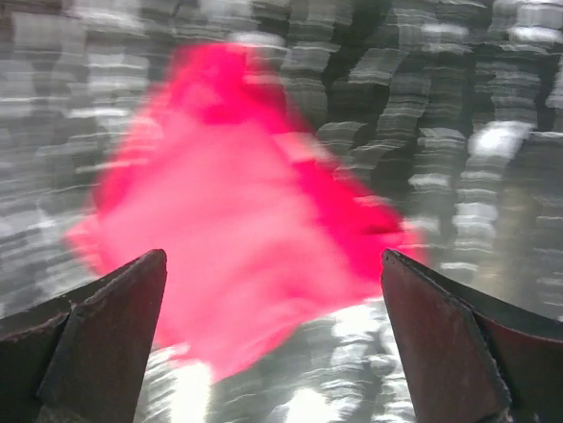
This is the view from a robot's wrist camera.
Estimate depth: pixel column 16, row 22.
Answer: Roughly 34.0 cm from the viewpoint.
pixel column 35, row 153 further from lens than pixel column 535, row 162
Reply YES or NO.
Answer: YES
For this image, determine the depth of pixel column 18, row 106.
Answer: Close to 36.0 cm.
